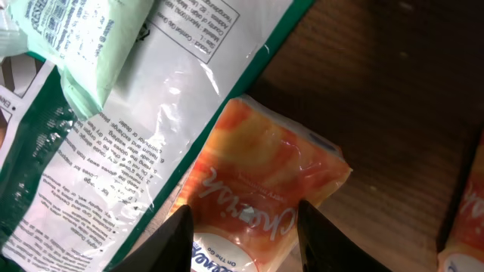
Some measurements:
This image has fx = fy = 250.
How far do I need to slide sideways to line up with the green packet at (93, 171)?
left by 69 millimetres
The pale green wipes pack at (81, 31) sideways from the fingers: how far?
left by 51 millimetres
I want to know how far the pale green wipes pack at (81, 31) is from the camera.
78 millimetres
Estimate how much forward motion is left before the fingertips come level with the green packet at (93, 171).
25 millimetres
